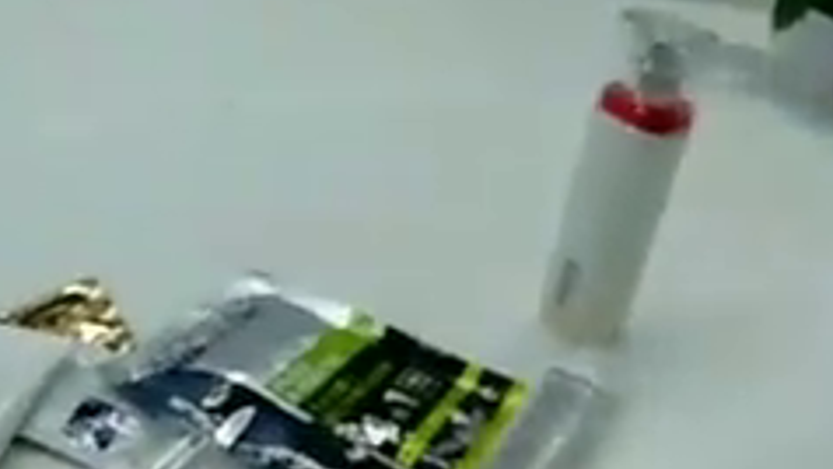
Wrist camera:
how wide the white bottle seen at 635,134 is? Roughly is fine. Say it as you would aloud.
four centimetres
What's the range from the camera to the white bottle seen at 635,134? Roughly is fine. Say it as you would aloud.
thirty-two centimetres
